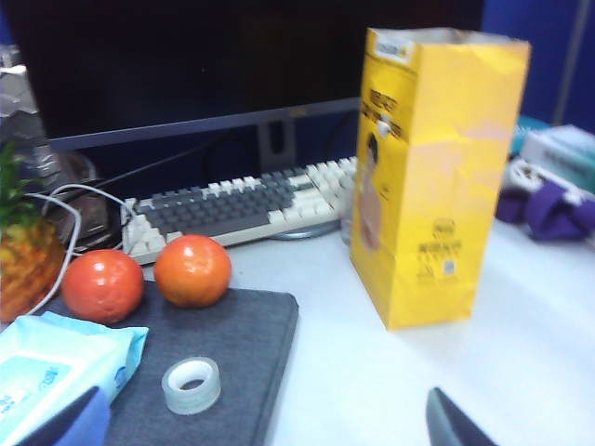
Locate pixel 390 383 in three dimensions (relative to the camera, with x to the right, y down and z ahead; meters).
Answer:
(0.078, 0.147, 0.390)

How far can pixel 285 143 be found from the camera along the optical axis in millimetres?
707

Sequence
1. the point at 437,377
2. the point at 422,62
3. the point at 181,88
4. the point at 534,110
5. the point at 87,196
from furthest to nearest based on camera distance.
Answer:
the point at 534,110, the point at 87,196, the point at 181,88, the point at 437,377, the point at 422,62

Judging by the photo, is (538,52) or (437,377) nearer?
(437,377)

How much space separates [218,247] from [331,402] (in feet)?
0.630

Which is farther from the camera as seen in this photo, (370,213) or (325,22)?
(325,22)

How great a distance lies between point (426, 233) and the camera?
39.8 centimetres

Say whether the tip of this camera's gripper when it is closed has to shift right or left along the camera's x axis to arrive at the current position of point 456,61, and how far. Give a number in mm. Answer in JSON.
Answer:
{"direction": "right", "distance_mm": 126}

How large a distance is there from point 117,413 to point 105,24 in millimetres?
392

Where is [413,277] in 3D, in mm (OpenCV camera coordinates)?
(107, 53, 420)

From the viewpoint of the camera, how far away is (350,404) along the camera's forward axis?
0.372 m

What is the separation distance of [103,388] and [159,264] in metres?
0.132

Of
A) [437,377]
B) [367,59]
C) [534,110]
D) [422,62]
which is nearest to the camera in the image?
[422,62]

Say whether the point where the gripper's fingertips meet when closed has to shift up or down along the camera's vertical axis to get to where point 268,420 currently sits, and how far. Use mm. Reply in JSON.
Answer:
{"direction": "down", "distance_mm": 121}

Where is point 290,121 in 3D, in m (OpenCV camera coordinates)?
(-0.024, -0.169, 0.693)

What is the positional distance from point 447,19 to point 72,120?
1.739 ft

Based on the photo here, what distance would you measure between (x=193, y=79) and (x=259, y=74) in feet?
0.280

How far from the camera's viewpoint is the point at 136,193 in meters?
0.678

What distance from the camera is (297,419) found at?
14.20 inches

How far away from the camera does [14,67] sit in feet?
1.618

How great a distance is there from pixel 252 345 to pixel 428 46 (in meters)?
0.301

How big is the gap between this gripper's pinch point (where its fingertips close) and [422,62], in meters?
0.299

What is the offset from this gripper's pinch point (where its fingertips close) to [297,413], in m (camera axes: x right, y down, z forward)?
(0.003, 0.126, 0.271)

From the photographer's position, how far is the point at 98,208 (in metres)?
0.581

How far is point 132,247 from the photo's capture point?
1.832 ft

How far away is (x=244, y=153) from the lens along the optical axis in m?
0.729

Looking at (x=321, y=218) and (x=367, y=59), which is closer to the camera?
(x=367, y=59)
